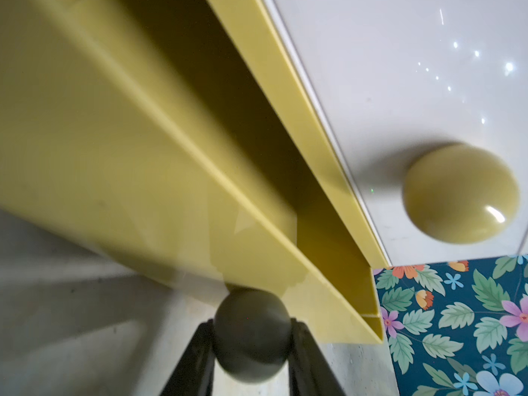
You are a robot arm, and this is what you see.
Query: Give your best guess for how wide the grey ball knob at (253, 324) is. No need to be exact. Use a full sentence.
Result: The physical width of the grey ball knob at (253, 324) comes out to 25 mm.
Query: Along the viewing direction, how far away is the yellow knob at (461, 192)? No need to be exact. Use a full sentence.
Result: In camera coordinates, the yellow knob at (461, 192) has a depth of 70 mm.
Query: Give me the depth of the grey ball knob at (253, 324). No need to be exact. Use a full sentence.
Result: Looking through the camera, the grey ball knob at (253, 324) is about 81 mm away.
